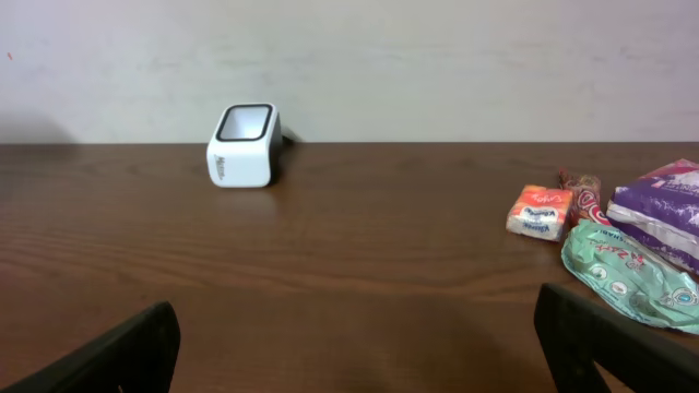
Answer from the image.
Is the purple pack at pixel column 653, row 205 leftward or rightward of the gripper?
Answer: right
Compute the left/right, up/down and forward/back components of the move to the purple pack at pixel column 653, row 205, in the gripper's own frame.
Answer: 29.1 centimetres to the right, 7.6 centimetres down, 23.0 centimetres forward
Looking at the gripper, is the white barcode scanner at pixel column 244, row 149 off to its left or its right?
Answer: left
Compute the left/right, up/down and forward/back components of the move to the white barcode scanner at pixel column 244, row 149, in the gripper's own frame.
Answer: 14.0 centimetres to the left, 7.0 centimetres down, 38.7 centimetres forward
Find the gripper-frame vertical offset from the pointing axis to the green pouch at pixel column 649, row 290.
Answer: 11.0 centimetres down
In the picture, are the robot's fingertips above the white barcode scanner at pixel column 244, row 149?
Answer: no
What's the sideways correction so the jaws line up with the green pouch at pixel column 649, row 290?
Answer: 23.4 centimetres to the right
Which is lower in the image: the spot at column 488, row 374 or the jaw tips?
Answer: the spot at column 488, row 374
